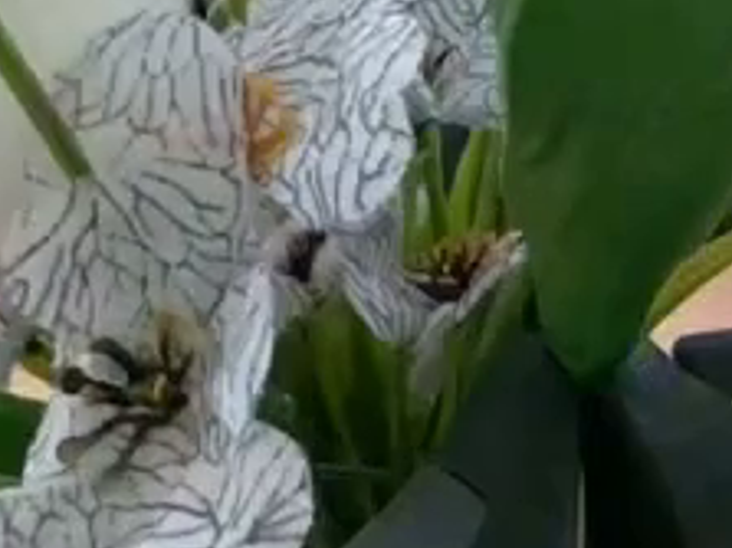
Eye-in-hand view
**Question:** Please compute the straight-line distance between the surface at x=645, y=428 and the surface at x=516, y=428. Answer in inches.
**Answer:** approx 0.4 inches

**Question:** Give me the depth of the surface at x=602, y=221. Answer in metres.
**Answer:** That's 0.089 metres.

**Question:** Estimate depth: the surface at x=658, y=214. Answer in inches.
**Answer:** The surface at x=658, y=214 sits about 3.5 inches away.

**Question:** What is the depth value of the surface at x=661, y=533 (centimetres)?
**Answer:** Somewhere near 7.5 centimetres.

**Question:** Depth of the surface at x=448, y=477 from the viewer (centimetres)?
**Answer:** Its depth is about 7.4 centimetres.

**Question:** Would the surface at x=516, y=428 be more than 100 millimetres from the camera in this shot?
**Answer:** No.

